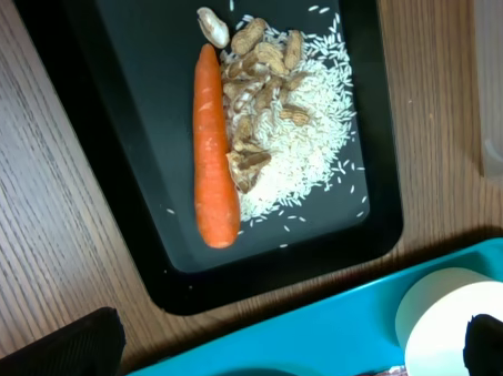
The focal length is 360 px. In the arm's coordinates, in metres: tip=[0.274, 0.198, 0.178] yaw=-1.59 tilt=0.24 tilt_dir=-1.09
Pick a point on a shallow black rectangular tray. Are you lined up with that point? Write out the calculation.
Shallow black rectangular tray: at (118, 46)
Where the gripper would land: (243, 172)
Gap right in the picture ≈ -0.074 m
Gap up in the picture ≈ 0.080 m
Picture right, in the arm's axes = (cos(yaw), sin(yaw)) = (cos(-1.59), sin(-1.59)) = (-0.019, -1.000)
Picture up, in the arm's axes = (-sin(yaw), cos(yaw)) = (1.000, -0.019)
Move = gap right · picture right + gap up · picture up = -0.074 · (-0.019, -1.000) + 0.080 · (1.000, -0.019) = (0.081, 0.072) m
Goal = tip + move = (0.274, 0.198) + (0.081, 0.072) = (0.355, 0.270) m
Length of the move = √(0.081² + 0.072²) = 0.108 m
Lined up (within 0.02 m)? 0.108 ≥ 0.02, so no
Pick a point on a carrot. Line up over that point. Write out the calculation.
Carrot: at (217, 195)
Where the gripper would land: (243, 172)
Gap right in the picture ≈ -0.018 m
Gap up in the picture ≈ -0.014 m
Picture right, in the arm's axes = (cos(yaw), sin(yaw)) = (cos(-1.59), sin(-1.59)) = (-0.019, -1.000)
Picture up, in the arm's axes = (-sin(yaw), cos(yaw)) = (1.000, -0.019)
Move = gap right · picture right + gap up · picture up = -0.018 · (-0.019, -1.000) + (-0.014) · (1.000, -0.019) = (-0.014, 0.018) m
Goal = tip + move = (0.274, 0.198) + (-0.014, 0.018) = (0.260, 0.216) m
Length of the move = √((-0.014)² + 0.018²) = 0.023 m
Lined up before the move (within 0.02 m)? 0.023 ≥ 0.02, so no
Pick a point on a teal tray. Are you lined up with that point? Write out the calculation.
Teal tray: at (328, 343)
Where the gripper would land: (243, 172)
Gap right in the picture ≈ 0.074 m
Gap up in the picture ≈ -0.177 m
Picture right, in the arm's axes = (cos(yaw), sin(yaw)) = (cos(-1.59), sin(-1.59)) = (-0.019, -1.000)
Picture up, in the arm's axes = (-sin(yaw), cos(yaw)) = (1.000, -0.019)
Move = gap right · picture right + gap up · picture up = 0.074 · (-0.019, -1.000) + (-0.177) · (1.000, -0.019) = (-0.178, -0.071) m
Goal = tip + move = (0.274, 0.198) + (-0.178, -0.071) = (0.096, 0.127) m
Length of the move = √((-0.178)² + (-0.071)²) = 0.192 m
Lined up (within 0.02 m)? 0.192 ≥ 0.02, so no
